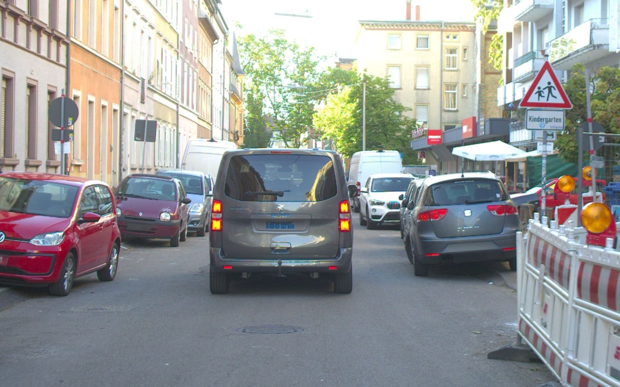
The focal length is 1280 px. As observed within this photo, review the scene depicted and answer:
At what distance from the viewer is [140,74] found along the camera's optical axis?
45796mm

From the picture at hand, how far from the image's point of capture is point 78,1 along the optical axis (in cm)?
3408

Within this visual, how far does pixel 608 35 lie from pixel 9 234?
2972 centimetres

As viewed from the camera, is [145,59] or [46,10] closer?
[46,10]

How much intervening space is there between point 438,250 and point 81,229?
5742 millimetres

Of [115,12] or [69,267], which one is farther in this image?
[115,12]

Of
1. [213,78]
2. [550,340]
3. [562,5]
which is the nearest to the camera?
[550,340]

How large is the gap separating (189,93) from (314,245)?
49.3 m

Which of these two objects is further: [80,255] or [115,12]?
[115,12]

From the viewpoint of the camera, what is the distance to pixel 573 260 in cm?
911

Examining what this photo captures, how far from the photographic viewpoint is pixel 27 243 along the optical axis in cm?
1589

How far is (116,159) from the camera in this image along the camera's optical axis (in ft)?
136

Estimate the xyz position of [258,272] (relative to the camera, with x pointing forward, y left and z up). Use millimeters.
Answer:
(15507, 630, -952)

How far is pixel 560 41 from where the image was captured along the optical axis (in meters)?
48.7

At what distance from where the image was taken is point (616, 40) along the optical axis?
41614mm

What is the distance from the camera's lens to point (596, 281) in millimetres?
8381

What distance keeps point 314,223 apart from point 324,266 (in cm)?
54

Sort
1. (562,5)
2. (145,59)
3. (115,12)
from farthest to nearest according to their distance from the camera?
1. (562,5)
2. (145,59)
3. (115,12)

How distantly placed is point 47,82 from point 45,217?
14.6 m

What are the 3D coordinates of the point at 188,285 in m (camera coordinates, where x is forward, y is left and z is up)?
(18.25, 1.73, -1.30)

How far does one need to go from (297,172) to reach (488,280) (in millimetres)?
5171

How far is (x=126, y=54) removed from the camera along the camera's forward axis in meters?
43.8

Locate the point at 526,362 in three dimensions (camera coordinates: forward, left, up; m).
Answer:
(10.73, -1.82, -1.41)
